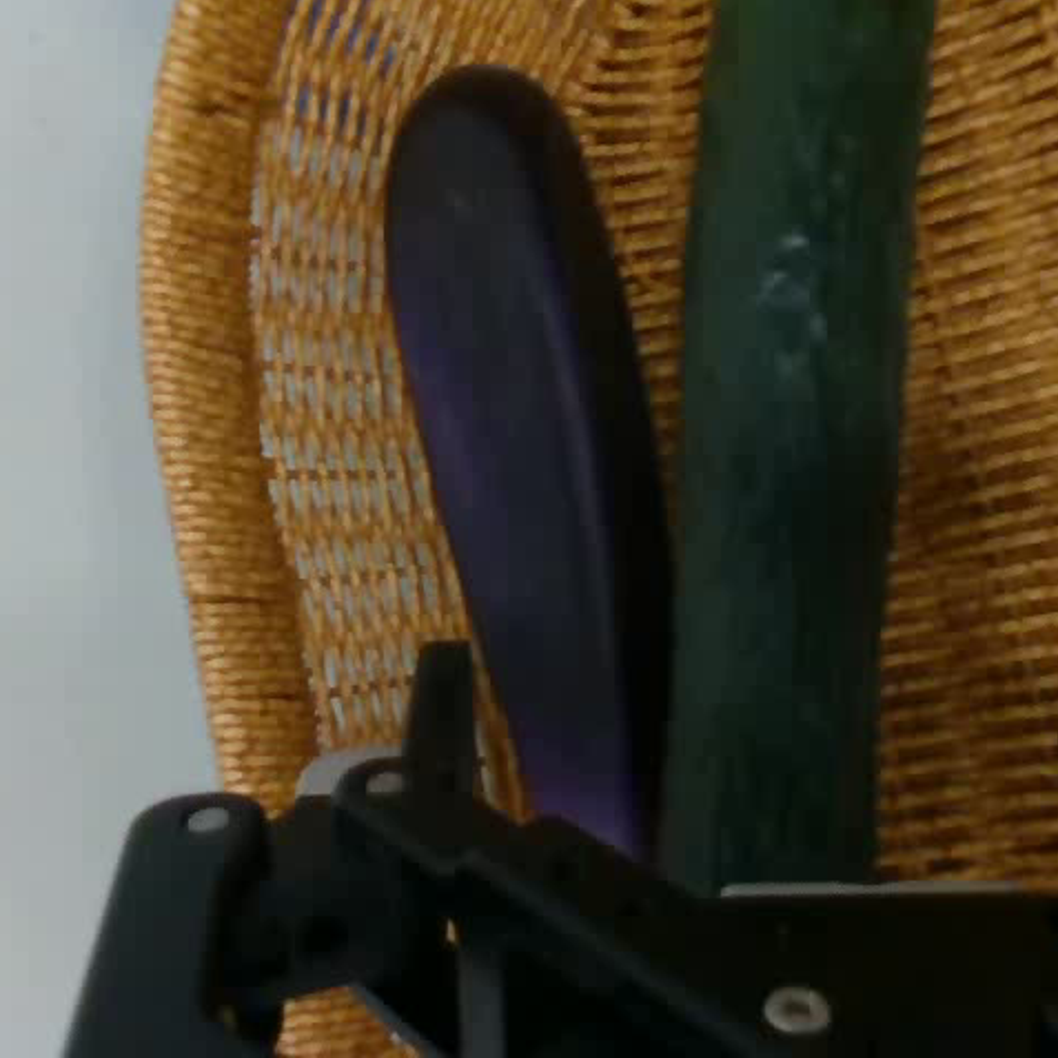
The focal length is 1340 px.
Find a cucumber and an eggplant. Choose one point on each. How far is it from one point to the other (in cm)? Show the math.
Cucumber: at (801, 435), depth ≈ 22.1 cm
Eggplant: at (511, 391), depth ≈ 26.5 cm
Gap across the image ≈ 5.0 cm
Depth gap = 26.5 − 22.1 = 4.4 cm
Distance = √(gap across the image² + depth gap²) = √(5.0² + 4.4²) = 6.7 cm
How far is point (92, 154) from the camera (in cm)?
37.6
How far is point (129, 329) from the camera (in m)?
0.372
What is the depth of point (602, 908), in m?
0.110
